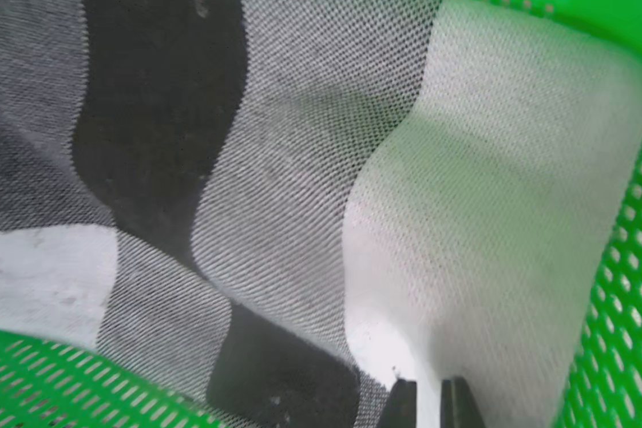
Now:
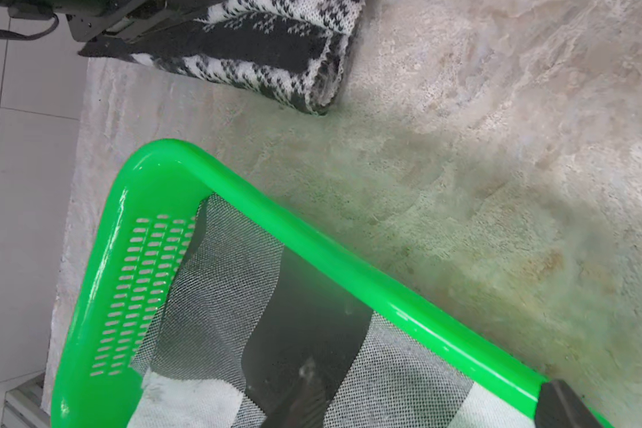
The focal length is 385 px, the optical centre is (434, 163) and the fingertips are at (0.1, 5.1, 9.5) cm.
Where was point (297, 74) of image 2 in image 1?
out of view
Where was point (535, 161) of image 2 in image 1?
out of view
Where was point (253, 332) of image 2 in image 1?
[79, 118]
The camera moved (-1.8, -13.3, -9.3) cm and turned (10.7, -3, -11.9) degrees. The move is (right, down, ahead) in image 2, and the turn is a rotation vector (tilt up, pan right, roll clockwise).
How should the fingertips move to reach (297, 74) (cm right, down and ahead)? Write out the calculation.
Same point in image 1: out of view, so can't triangulate
Estimated depth ≈ 30.2 cm
Right of the camera ≈ -10.7 cm
Down from the camera ≈ -6.5 cm
From the fingertips = (right, down, depth) - fingertips = (-10.7, -6.5, 30.2) - (0.1, 5.1, 9.5) = (-10.8, -11.6, 20.7) cm
Would closing now pinch that exact spot? no
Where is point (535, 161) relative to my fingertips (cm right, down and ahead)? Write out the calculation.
Same point in image 1: out of view, so can't triangulate
Estimated depth ≈ 25.6 cm
Right of the camera = (x - centre x) * depth / focal length = (535 - 434) * 25.6 / 385 = 6.7 cm
Down from the camera = (y - centre y) * depth / focal length = (161 - 163) * 25.6 / 385 = -0.1 cm
From the fingertips = (right, down, depth) - fingertips = (6.7, -0.1, 25.6) - (0.1, 5.1, 9.5) = (6.6, -5.2, 16.1) cm
Would closing now pinch that exact spot? no
